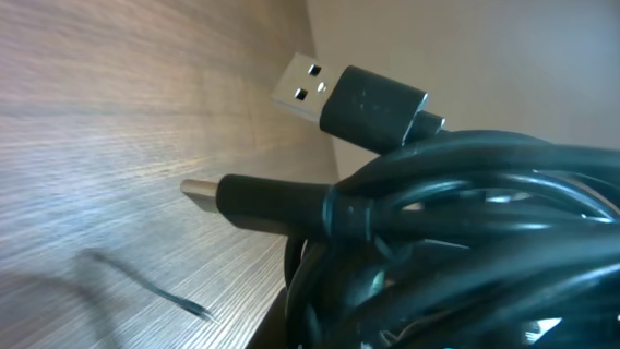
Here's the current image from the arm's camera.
Between the spot at pixel column 207, row 8 and the spot at pixel column 182, row 59, the nearer to the camera turns out to be the spot at pixel column 182, row 59.
Subtracting the depth of the spot at pixel column 378, row 104 from that of the spot at pixel column 135, row 224 gives 14.6 centimetres.
Comparing the spot at pixel column 182, row 122 with the spot at pixel column 223, row 164, the nearer to the camera is the spot at pixel column 182, row 122.
The camera sees the spot at pixel column 171, row 232 at a depth of 28.2 centimetres.
